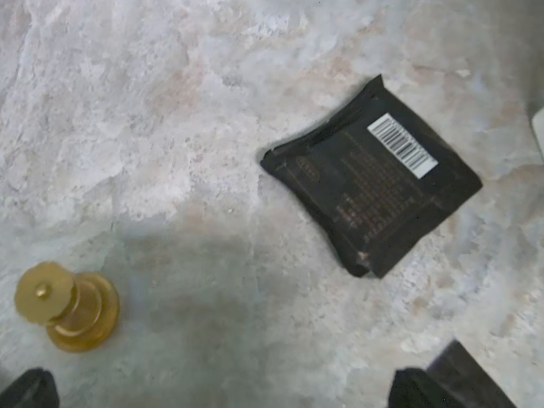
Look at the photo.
L/R offset from the fingertips to the barcode at 388,131 (cm; positive means right) = +8.9
the barcode at 388,131 distance along gripper axis (cm) = 11.9
Image-frame vertical shift to point the fingers at the barcode at 388,131 = up
